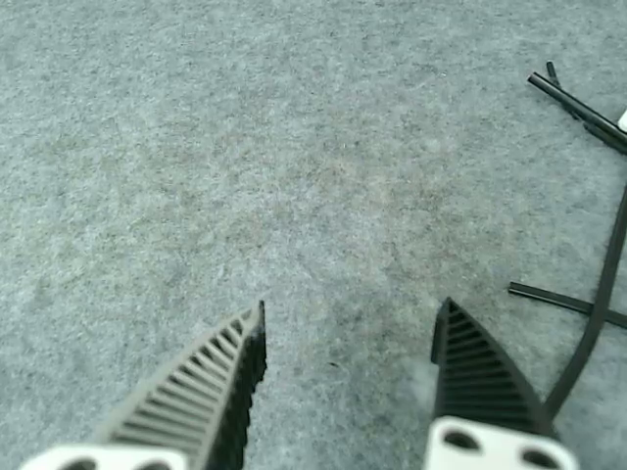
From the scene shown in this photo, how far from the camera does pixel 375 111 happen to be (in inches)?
9.80

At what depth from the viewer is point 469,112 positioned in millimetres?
240

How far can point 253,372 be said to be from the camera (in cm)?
10.4

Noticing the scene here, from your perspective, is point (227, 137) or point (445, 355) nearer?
point (445, 355)

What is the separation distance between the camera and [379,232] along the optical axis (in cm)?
21.2

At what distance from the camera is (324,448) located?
0.172m

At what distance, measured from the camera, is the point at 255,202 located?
23.0 centimetres

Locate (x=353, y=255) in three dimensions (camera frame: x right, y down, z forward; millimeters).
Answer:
(20, 9, 208)

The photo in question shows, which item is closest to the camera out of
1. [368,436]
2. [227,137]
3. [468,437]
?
[468,437]

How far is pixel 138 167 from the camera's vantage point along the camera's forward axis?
0.252 meters

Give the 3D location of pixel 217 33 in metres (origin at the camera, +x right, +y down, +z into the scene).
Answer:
(-0.063, -0.137, 0.301)

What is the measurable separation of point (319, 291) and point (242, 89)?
5.59 inches

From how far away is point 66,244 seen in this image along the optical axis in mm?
233

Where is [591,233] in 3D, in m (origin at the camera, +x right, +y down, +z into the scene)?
(0.125, -0.001, 0.198)

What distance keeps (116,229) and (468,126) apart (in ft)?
0.637

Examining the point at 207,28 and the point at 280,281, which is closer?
the point at 280,281

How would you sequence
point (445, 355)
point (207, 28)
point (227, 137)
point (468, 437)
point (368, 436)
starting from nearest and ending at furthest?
point (468, 437), point (445, 355), point (368, 436), point (227, 137), point (207, 28)

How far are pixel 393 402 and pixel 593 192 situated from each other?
13.6 centimetres

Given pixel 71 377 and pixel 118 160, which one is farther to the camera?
pixel 118 160

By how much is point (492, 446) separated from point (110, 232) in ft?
0.698

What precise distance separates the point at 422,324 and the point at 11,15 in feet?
1.299

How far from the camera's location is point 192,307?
0.680 feet

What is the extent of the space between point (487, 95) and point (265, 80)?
129mm
